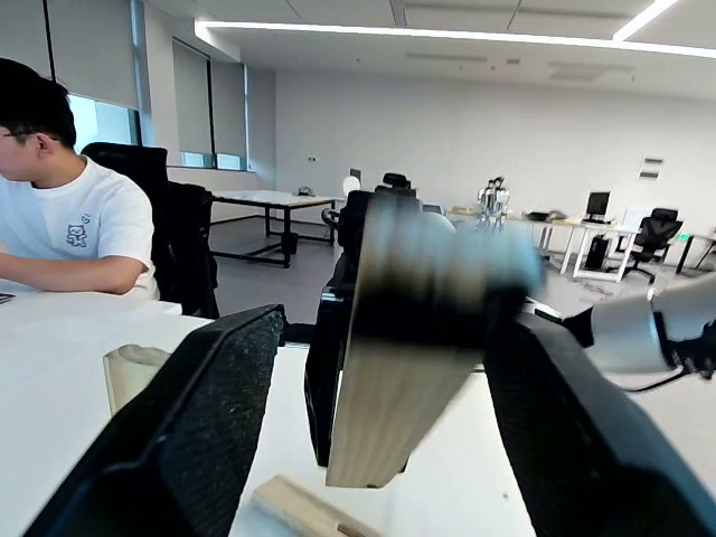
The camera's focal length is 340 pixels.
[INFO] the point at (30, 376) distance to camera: 52.0 centimetres
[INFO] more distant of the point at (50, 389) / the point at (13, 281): The point at (13, 281)
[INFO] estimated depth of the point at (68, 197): 91.5 centimetres
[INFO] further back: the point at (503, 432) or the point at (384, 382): The point at (384, 382)
